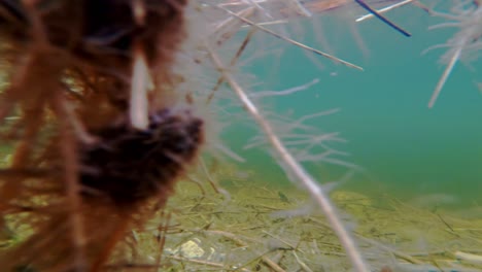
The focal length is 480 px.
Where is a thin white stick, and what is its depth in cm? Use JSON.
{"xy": [290, 40], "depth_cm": 45.3}
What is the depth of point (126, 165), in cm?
34.9
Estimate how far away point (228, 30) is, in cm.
45.3
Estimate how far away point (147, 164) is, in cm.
35.3
